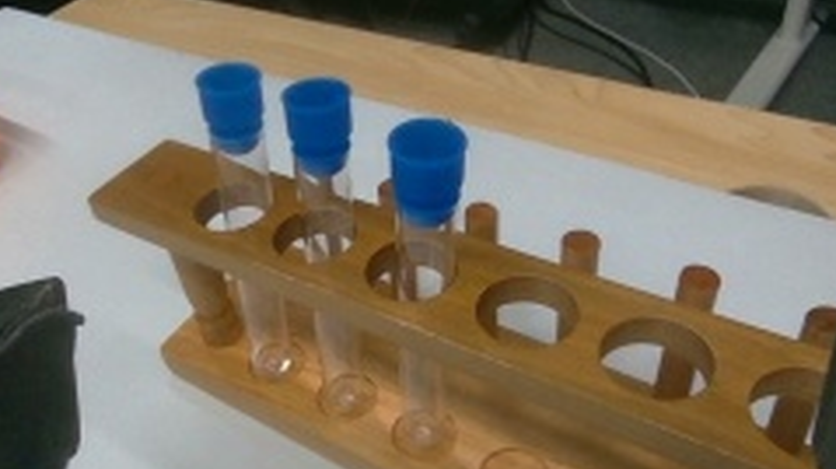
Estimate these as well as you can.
Query: length the blue cap at (424,141) please
Result: about 0.021 m
Query: Not the length, the width: how wide is the blue cap at (424,141)?
Result: about 0.014 m
Query: When you look at this photo, can you tell me which of the two, the blue cap at (424,141) or the test tube at (229,96), is positioned farther away from the camera that took it?
Result: the test tube
